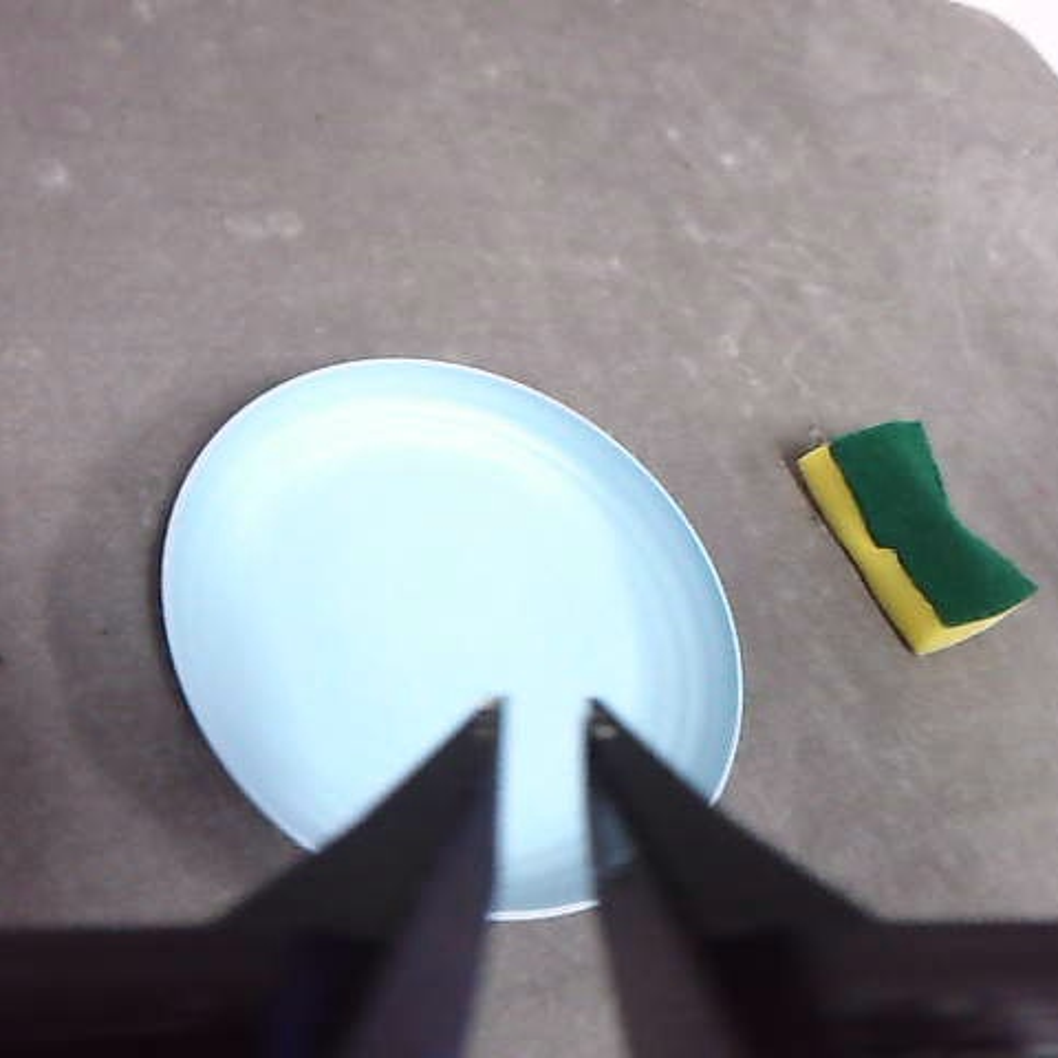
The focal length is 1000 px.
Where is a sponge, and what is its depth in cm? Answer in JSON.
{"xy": [935, 578], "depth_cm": 44.3}
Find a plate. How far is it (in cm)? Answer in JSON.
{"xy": [406, 541], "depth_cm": 35.8}
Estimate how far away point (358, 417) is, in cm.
36.5
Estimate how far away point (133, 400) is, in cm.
34.3
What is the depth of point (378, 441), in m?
0.371
